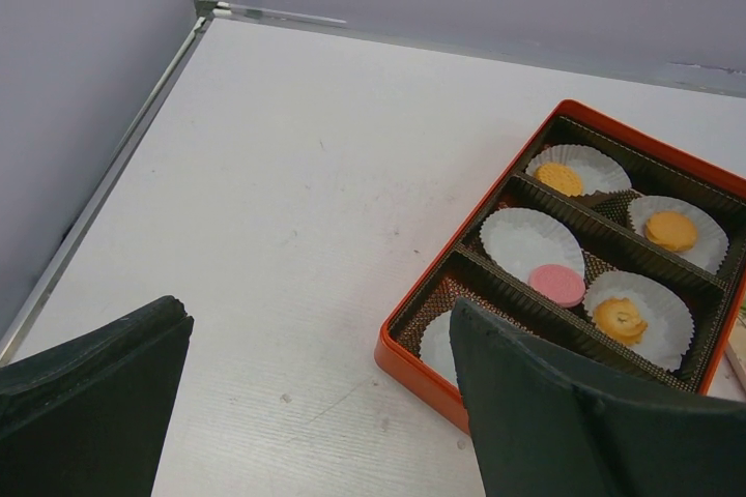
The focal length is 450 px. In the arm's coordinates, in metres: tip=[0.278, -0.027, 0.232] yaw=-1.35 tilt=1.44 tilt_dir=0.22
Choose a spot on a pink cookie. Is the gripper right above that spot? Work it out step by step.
Pink cookie: at (553, 279)
Where the gripper would land: (316, 432)
Gap right in the image ≈ 0.202 m
Gap up in the image ≈ 0.125 m
Image right, in the arm's axes = (cos(yaw), sin(yaw)) = (cos(-1.35), sin(-1.35)) = (0.219, -0.976)
Image up, in the arm's axes = (-sin(yaw), cos(yaw)) = (0.976, 0.219)
Move = gap right × image right + gap up × image up = 0.202 × (0.219, -0.976) + 0.125 × (0.976, 0.219) = (0.166, -0.170) m
Goal = tip + move = (0.278, -0.027) + (0.166, -0.170) = (0.444, -0.197) m
Distance to move = √(0.166² + (-0.170)²) = 0.238 m
Lined up (within 0.02 m)? 0.238 ≥ 0.02, so no
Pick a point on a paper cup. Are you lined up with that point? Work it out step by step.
Paper cup: at (666, 339)
Where the gripper would land: (316, 432)
Gap right in the image ≈ 0.286 m
Gap up in the image ≈ 0.072 m
Image right, in the arm's axes = (cos(yaw), sin(yaw)) = (cos(-1.35), sin(-1.35)) = (0.219, -0.976)
Image up, in the arm's axes = (-sin(yaw), cos(yaw)) = (0.976, 0.219)
Move = gap right × image right + gap up × image up = 0.286 × (0.219, -0.976) + 0.072 × (0.976, 0.219) = (0.133, -0.263) m
Goal = tip + move = (0.278, -0.027) + (0.133, -0.263) = (0.411, -0.290) m
Distance to move = √(0.133² + (-0.263)²) = 0.295 m
Lined up (within 0.02 m)? 0.295 ≥ 0.02, so no
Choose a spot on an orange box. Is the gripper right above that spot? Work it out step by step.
Orange box: at (663, 170)
Where the gripper would land: (316, 432)
Gap right in the image ≈ 0.323 m
Gap up in the image ≈ 0.228 m
Image right, in the arm's axes = (cos(yaw), sin(yaw)) = (cos(-1.35), sin(-1.35)) = (0.219, -0.976)
Image up, in the arm's axes = (-sin(yaw), cos(yaw)) = (0.976, 0.219)
Move = gap right × image right + gap up × image up = 0.323 × (0.219, -0.976) + 0.228 × (0.976, 0.219) = (0.293, -0.265) m
Goal = tip + move = (0.278, -0.027) + (0.293, -0.265) = (0.571, -0.292) m
Distance to move = √(0.293² + (-0.265)²) = 0.395 m
Lined up (within 0.02 m)? 0.395 ≥ 0.02, so no
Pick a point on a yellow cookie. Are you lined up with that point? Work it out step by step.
Yellow cookie: at (553, 173)
Where the gripper would land: (316, 432)
Gap right in the image ≈ 0.230 m
Gap up in the image ≈ 0.241 m
Image right, in the arm's axes = (cos(yaw), sin(yaw)) = (cos(-1.35), sin(-1.35)) = (0.219, -0.976)
Image up, in the arm's axes = (-sin(yaw), cos(yaw)) = (0.976, 0.219)
Move = gap right × image right + gap up × image up = 0.230 × (0.219, -0.976) + 0.241 × (0.976, 0.219) = (0.286, -0.172) m
Goal = tip + move = (0.278, -0.027) + (0.286, -0.172) = (0.564, -0.199) m
Distance to move = √(0.286² + (-0.172)²) = 0.334 m
Lined up (within 0.02 m)? 0.334 ≥ 0.02, so no
